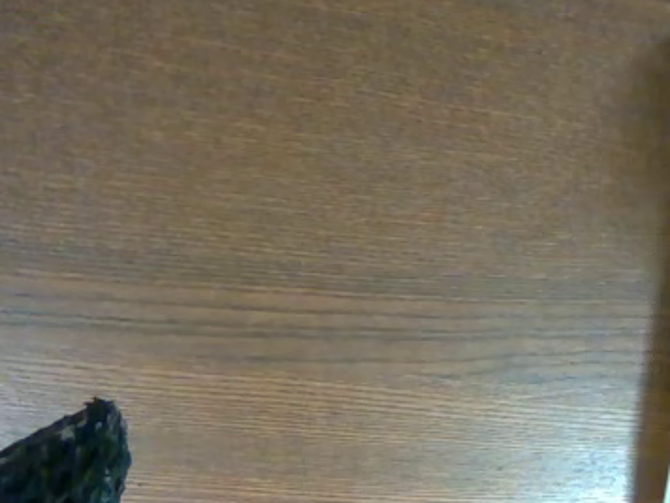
Prompt: how about the spot at pixel (565, 159), is it farther than 200mm from the camera
1) No 2) Yes
Response: 2

Prompt: So how far away from us is the spot at pixel (593, 468) in this picture?
1) 273mm 2) 547mm
Response: 1

Prompt: Between the spot at pixel (266, 471) and the spot at pixel (110, 485), which is nearer the lens?
1) the spot at pixel (266, 471) 2) the spot at pixel (110, 485)
Response: 2

Prompt: the depth at the spot at pixel (495, 217)?
1) 604mm 2) 258mm 3) 925mm 4) 395mm
Response: 2

